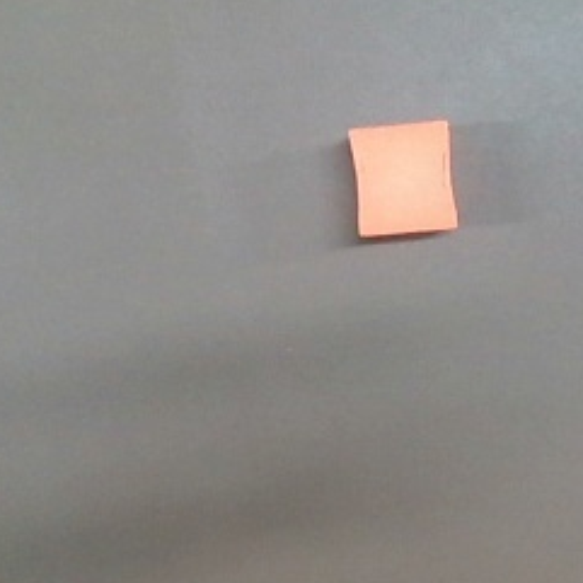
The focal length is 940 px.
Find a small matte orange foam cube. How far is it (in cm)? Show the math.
Pixel: (400, 158)
Opposite edges: (398, 124), (408, 232)
Span in the image = sqrt((408 - 398)^2 + (232 - 124)^2) = 108 px
Real span ≈ 6.7 cm
Distance from the camera = focal length * real span / span in the image = 940 * 6.7 / 108 = 58.3 cm
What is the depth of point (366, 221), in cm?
59.6
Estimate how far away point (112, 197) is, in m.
0.616
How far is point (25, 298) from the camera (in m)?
0.634
